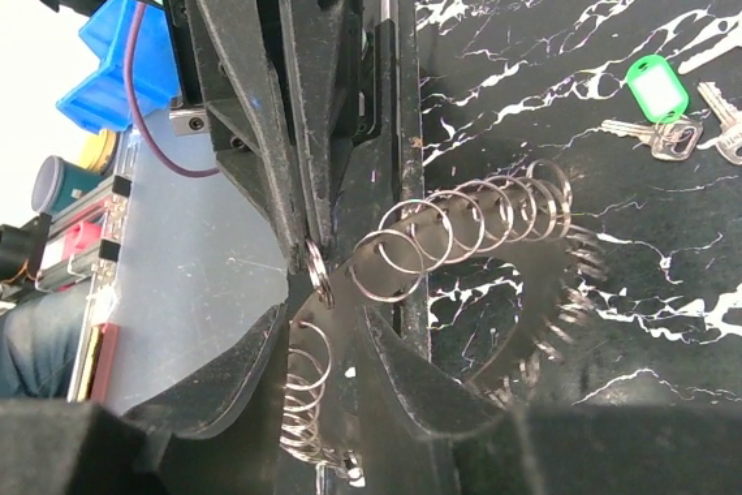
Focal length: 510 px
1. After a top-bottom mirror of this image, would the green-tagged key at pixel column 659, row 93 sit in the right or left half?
Right.
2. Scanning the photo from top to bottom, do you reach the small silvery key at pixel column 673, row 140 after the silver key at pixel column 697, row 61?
Yes.
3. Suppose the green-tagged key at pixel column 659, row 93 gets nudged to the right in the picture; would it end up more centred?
No.
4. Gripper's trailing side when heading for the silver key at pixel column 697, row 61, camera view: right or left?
Left.
